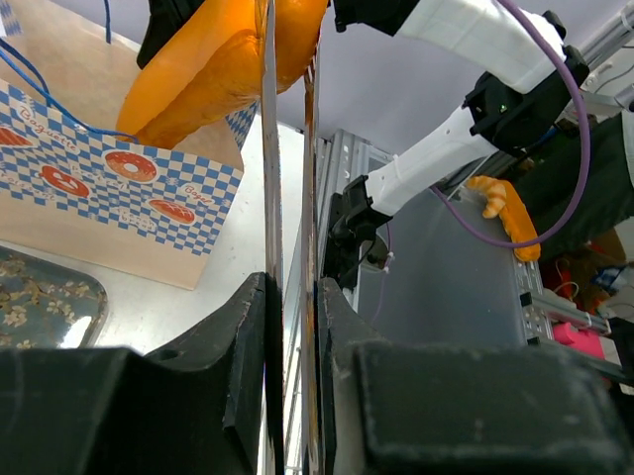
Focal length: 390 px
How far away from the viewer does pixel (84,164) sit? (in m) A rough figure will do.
0.37 metres

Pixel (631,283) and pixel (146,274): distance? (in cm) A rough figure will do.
250 centimetres

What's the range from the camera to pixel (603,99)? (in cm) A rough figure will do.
79 centimetres

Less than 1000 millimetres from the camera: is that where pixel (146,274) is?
Yes

